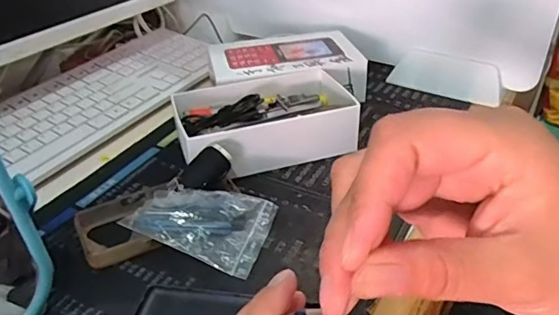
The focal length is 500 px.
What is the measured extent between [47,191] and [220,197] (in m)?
0.174

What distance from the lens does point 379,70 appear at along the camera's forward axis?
0.660m

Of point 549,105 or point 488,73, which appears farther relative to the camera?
point 549,105

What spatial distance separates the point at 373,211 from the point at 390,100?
451 mm

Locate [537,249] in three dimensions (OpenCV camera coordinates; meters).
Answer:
(0.086, 0.031, 0.165)

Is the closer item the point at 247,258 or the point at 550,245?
the point at 550,245

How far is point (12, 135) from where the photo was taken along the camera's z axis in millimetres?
503

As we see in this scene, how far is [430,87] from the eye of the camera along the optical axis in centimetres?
61.4

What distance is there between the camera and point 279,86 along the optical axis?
0.534 meters

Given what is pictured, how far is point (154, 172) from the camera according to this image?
0.481m

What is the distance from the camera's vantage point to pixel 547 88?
145.9cm

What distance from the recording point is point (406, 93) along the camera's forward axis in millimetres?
606

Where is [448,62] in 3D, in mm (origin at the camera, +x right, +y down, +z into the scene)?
(205, -115, 601)

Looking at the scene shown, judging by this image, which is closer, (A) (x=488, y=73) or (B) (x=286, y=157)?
(B) (x=286, y=157)

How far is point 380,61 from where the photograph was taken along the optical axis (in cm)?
65.6

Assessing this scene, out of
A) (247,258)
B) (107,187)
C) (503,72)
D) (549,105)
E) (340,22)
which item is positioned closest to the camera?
(247,258)

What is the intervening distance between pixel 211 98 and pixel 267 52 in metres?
0.108

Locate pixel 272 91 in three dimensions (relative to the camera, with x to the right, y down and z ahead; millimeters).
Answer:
(-8, -71, 530)

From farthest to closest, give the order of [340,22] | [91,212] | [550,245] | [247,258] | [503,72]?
[340,22] > [503,72] > [91,212] > [247,258] > [550,245]

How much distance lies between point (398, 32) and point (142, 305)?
45.3 cm

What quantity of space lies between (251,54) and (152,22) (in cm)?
28.3

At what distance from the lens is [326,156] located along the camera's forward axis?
1.591 feet
